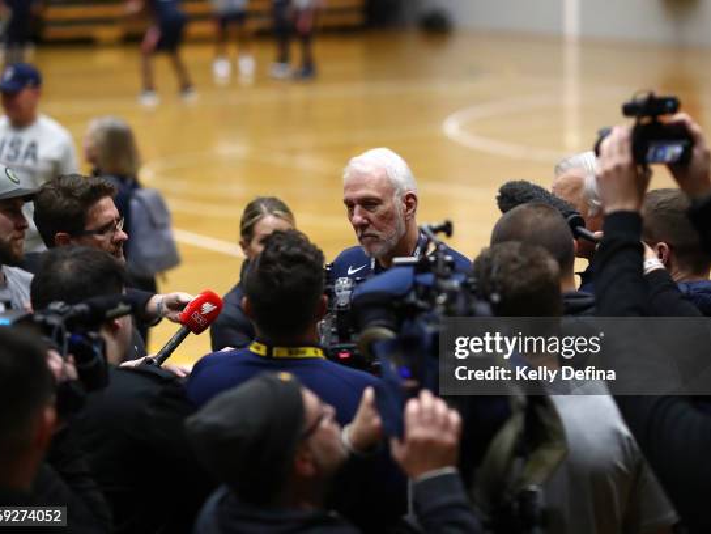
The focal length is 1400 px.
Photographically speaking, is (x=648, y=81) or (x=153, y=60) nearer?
(x=648, y=81)

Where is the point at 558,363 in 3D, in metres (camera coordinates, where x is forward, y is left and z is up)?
(4.11, -0.60, -0.28)

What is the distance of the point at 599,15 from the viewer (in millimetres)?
28319

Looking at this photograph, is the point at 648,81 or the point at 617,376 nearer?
the point at 617,376

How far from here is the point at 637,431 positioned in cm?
363

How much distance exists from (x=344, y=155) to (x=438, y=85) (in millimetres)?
6391

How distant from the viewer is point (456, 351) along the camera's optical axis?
144 inches

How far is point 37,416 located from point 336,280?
90.2 inches

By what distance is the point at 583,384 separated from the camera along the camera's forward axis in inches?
167

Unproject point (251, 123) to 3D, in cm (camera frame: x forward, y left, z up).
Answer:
(1998, 148, 205)

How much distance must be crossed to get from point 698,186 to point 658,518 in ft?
3.84

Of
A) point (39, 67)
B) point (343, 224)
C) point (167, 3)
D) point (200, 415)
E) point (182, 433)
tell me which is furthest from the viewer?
point (39, 67)

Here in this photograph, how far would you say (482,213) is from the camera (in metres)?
13.9

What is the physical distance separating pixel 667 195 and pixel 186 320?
190 centimetres

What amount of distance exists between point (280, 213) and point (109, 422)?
279cm

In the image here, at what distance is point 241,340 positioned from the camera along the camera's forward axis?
20.5 ft

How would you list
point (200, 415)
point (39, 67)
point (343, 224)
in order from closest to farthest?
point (200, 415) < point (343, 224) < point (39, 67)

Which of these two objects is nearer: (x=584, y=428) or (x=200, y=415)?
(x=200, y=415)

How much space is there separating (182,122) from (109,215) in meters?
14.5

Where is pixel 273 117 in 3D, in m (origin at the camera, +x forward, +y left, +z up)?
(20.48, 1.20, 2.19)

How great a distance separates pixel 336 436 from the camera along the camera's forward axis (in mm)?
3536

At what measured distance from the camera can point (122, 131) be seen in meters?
9.39

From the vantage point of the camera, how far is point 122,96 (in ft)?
74.2
